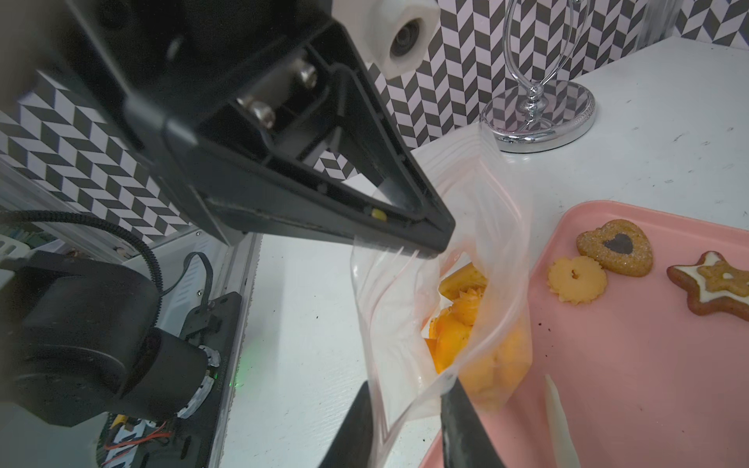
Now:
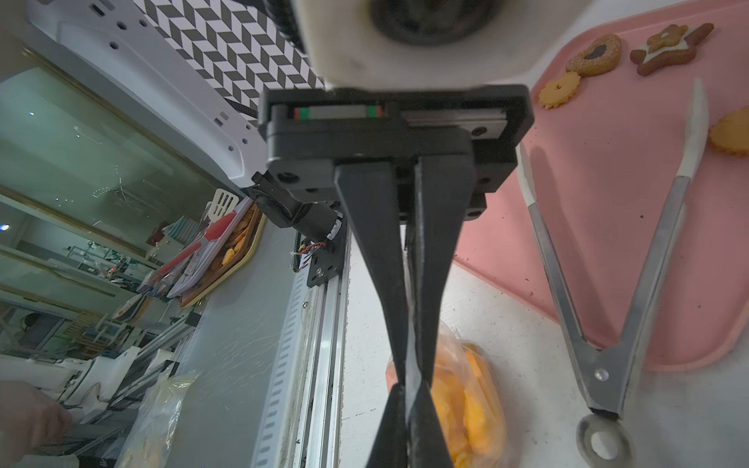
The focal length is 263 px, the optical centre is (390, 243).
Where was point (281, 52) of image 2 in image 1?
hidden
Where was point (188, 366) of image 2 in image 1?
out of view
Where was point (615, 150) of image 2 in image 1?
[711, 466]
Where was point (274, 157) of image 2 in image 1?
moved
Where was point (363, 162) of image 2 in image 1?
moved
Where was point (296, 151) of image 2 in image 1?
moved
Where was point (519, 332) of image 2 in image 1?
out of view
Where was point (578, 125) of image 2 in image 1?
[627, 370]
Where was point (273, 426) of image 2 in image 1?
out of view
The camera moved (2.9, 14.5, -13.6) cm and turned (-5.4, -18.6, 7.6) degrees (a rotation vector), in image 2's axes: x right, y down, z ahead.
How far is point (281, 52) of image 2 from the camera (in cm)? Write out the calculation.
Match in image 1: hidden, so can't triangulate
Depth ≈ 48.4 cm
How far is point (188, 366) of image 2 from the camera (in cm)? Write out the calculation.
Match in image 1: out of view, so can't triangulate
Depth ≈ 48.7 cm
